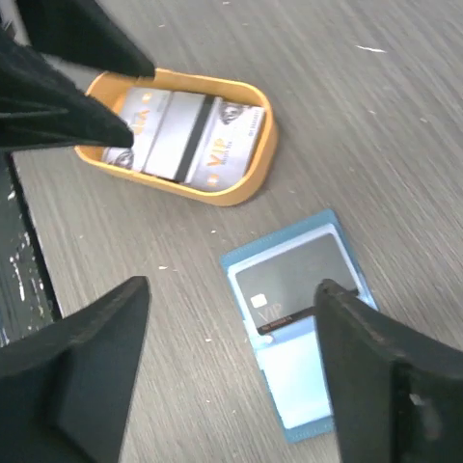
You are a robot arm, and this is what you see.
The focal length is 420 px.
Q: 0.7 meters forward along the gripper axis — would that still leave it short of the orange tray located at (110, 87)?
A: no
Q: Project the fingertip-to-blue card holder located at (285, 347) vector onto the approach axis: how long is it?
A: Depth-wise, along the approach, the blue card holder lies in front of the fingers by 0.061 meters.
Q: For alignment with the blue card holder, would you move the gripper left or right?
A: To center on the blue card holder, the arm must translate right.
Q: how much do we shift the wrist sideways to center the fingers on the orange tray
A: The off-center distance of the orange tray from the gripper centerline is 0.121 meters to the left.
